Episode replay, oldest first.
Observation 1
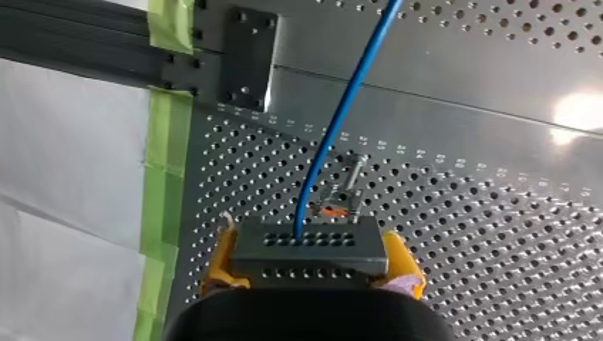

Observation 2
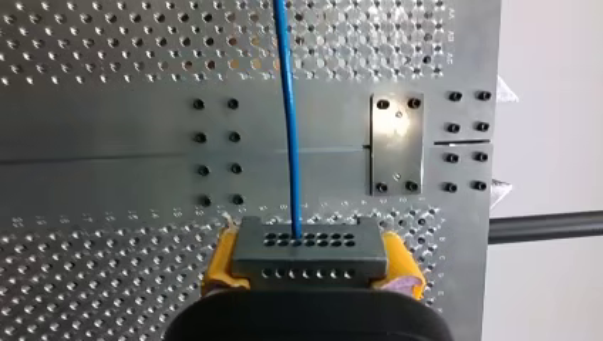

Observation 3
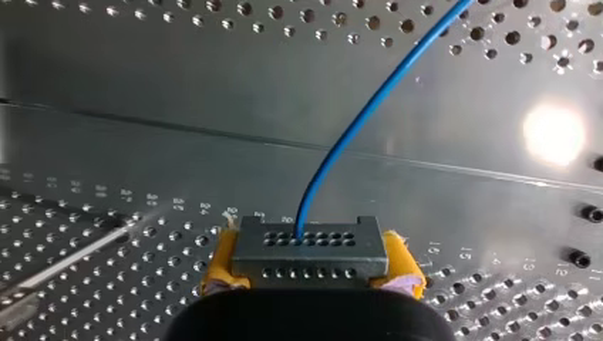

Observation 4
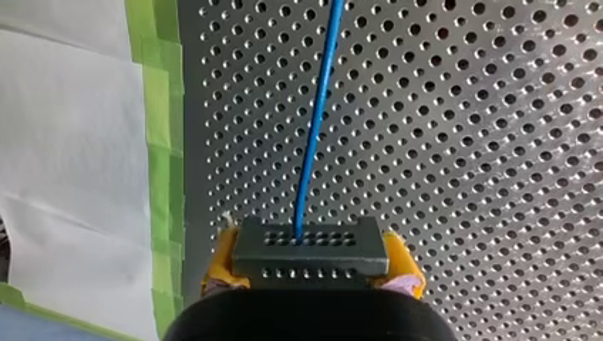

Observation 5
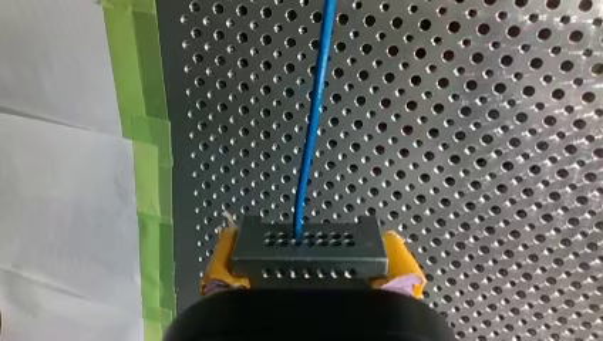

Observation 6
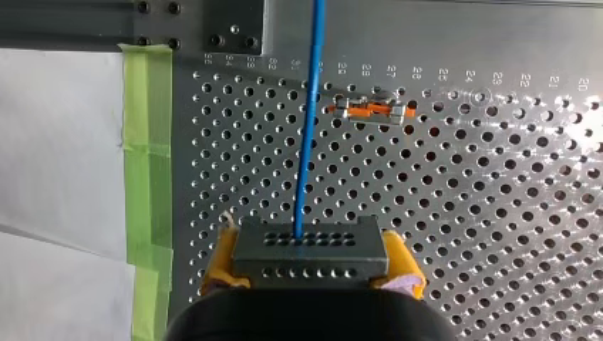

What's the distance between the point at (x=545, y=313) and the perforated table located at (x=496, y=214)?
approximately 0.093 m

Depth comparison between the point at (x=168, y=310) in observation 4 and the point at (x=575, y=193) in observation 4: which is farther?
the point at (x=168, y=310) in observation 4

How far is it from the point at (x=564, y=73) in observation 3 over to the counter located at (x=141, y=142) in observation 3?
approximately 0.271 m

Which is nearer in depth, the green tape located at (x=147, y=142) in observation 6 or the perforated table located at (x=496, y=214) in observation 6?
the perforated table

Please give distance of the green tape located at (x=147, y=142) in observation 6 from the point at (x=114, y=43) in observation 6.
approximately 0.097 m

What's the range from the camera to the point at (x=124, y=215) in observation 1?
approximately 0.540 m

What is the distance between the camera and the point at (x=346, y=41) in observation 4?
approximately 0.336 m

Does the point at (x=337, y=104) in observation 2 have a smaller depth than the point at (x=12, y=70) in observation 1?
yes

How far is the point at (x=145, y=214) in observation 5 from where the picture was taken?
approximately 0.451 m

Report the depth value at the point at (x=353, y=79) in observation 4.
approximately 0.351 m

